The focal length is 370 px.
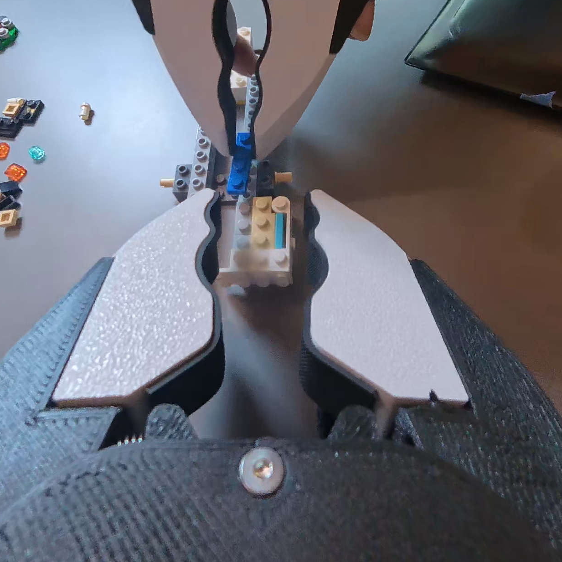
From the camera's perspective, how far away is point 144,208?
0.179 m

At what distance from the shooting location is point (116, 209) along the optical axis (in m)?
0.180

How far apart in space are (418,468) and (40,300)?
174mm

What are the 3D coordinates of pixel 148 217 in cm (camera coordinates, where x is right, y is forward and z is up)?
(-6.7, 17.7, 3.4)

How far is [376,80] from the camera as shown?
0.191 meters

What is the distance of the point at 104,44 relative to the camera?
0.723 feet

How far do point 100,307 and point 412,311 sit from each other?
0.221ft

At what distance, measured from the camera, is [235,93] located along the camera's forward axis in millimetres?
184

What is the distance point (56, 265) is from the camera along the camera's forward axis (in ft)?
0.570

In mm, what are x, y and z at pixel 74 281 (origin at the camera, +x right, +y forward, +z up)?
(-98, 170, 2)

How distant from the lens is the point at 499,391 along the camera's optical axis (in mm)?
70

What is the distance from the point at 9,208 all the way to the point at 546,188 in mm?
262

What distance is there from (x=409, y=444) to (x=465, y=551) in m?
0.017

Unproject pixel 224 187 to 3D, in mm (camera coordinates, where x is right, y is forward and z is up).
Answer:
(-29, 175, 48)

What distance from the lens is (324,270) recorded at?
96 mm

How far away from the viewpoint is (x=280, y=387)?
0.150m

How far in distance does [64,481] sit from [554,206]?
0.192 meters
